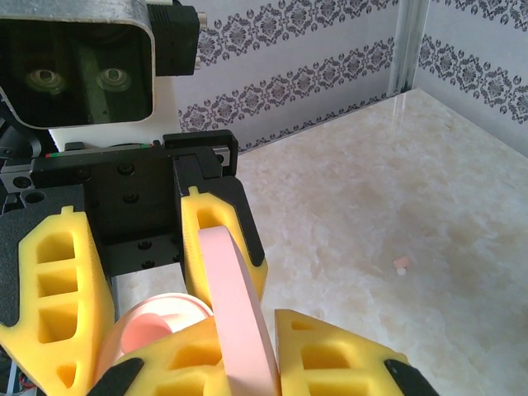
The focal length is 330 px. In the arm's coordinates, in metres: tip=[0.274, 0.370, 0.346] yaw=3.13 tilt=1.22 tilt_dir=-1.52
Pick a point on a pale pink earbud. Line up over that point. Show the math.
Pale pink earbud: pixel (400, 264)
Going straight down, the gripper lands at: (266, 324)
Error right in the picture: about 0.142 m
Error up in the picture: about 0.212 m
Picture right, in the arm's axes = (cos(yaw), sin(yaw)) = (cos(3.13), sin(3.13)) = (-1.000, 0.012)
Picture up, in the arm's axes = (-sin(yaw), cos(yaw)) = (-0.012, -1.000)
Move = error right * picture right + error up * picture up = 0.142 * (-1.000, 0.012) + 0.212 * (-0.012, -1.000) = (-0.145, -0.210) m
Goal = tip + move = (0.274, 0.370) + (-0.145, -0.210) = (0.129, 0.160) m
Length of the move = sqrt((-0.145)^2 + (-0.210)^2) = 0.255 m
Lined up to begin with (within 0.02 m)? 0.255 >= 0.02, so no
